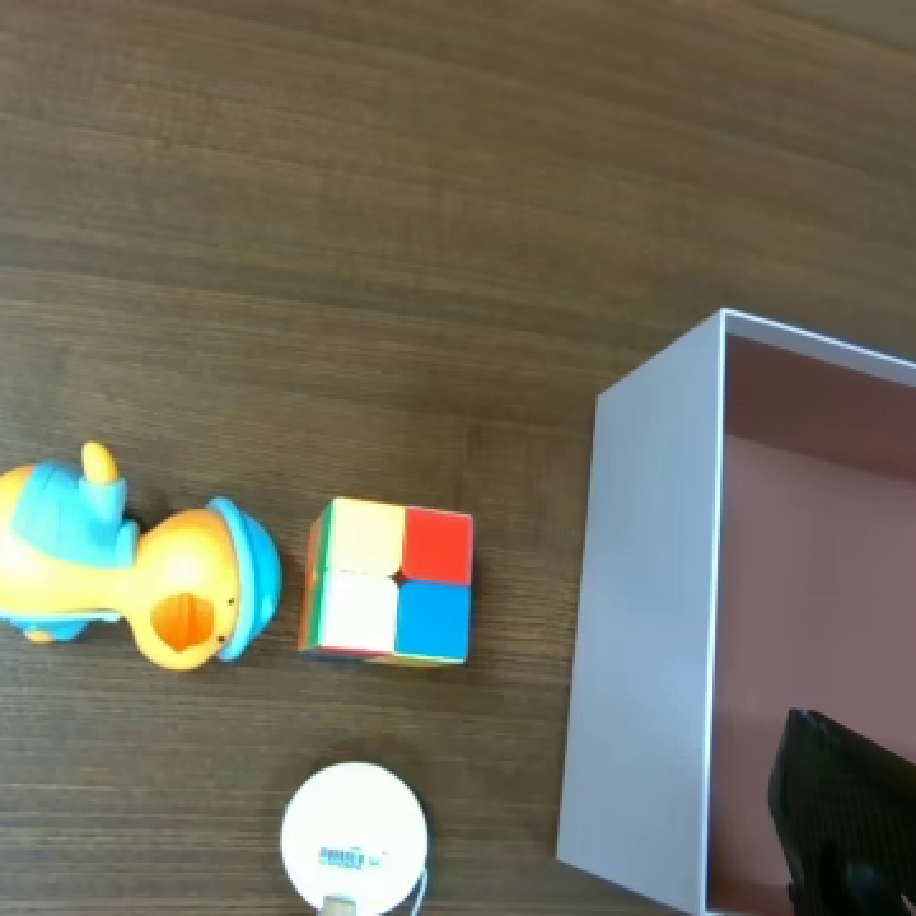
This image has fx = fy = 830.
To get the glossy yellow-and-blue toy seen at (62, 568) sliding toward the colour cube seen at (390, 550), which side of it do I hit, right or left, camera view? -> left
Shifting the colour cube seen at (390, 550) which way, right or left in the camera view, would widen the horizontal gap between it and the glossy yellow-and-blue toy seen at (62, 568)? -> right
